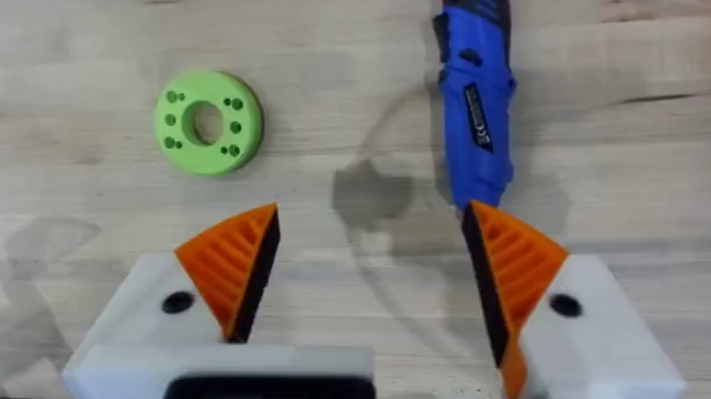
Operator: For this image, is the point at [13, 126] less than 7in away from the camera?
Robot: no
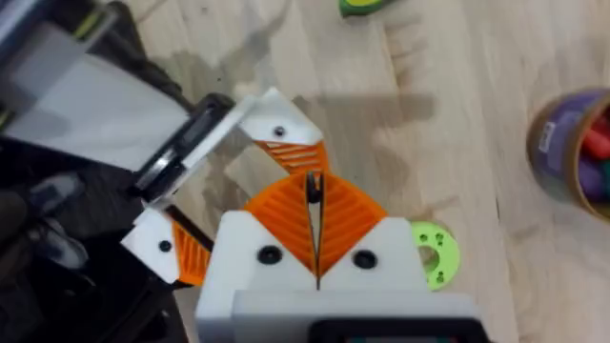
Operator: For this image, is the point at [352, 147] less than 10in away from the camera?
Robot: no
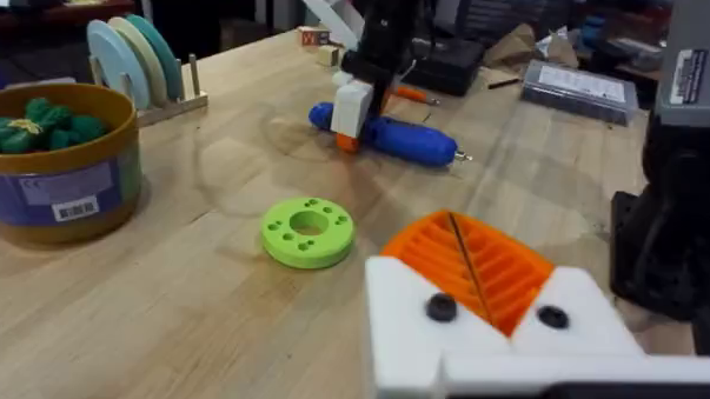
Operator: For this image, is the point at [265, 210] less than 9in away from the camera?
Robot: no
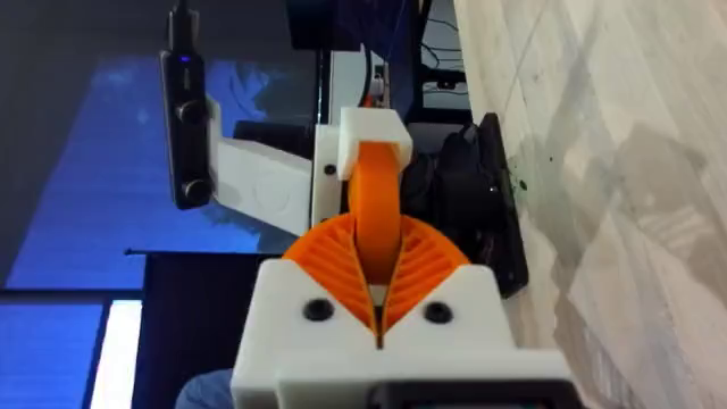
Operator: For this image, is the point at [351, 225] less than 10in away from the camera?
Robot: yes
